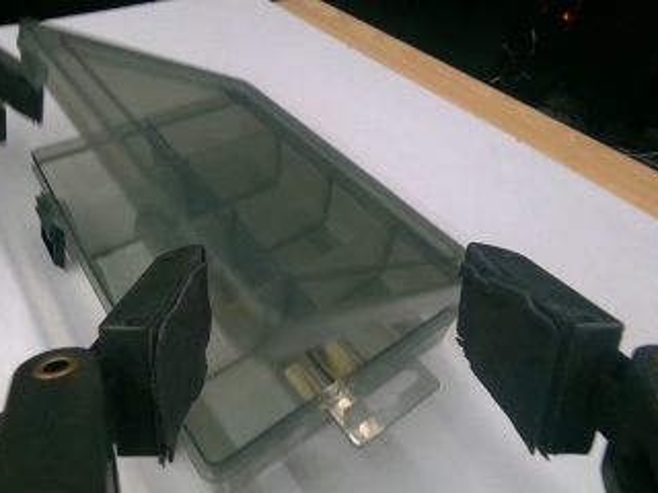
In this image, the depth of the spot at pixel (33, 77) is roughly 7.8 in.
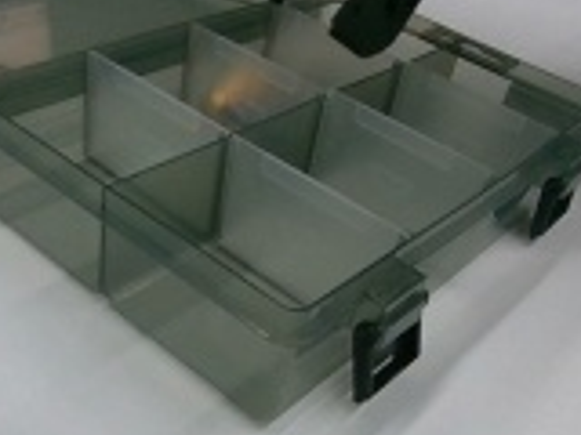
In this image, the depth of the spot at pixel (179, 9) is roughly 16.2 in.
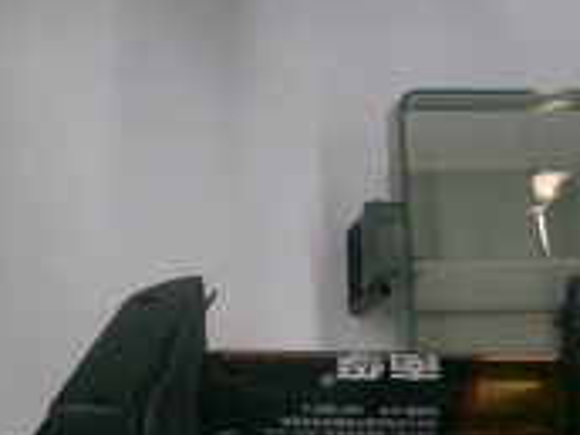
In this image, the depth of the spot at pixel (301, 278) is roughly 8.8 in.
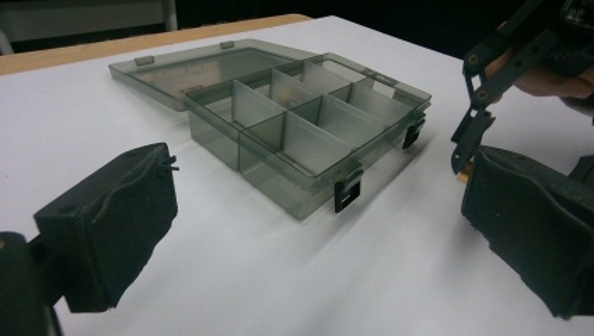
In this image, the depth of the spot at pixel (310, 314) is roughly 6.3 in.
